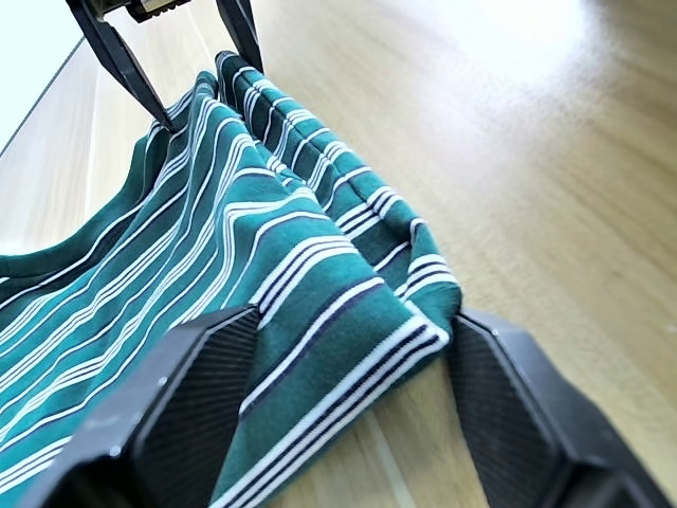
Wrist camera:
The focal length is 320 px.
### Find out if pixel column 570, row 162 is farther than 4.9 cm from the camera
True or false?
True.

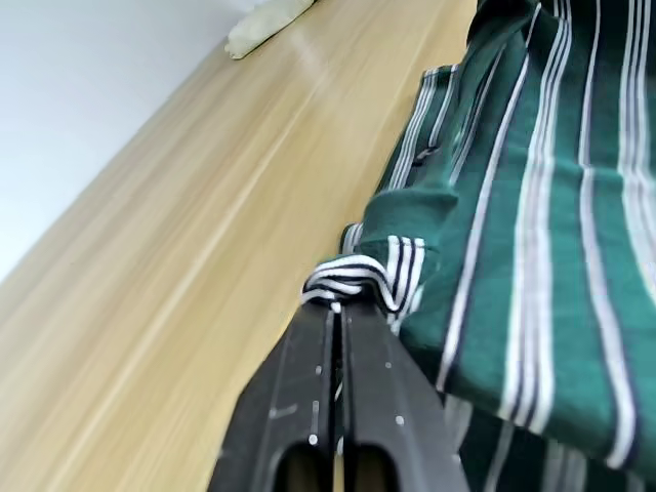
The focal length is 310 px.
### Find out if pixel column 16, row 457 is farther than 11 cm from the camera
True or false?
True.

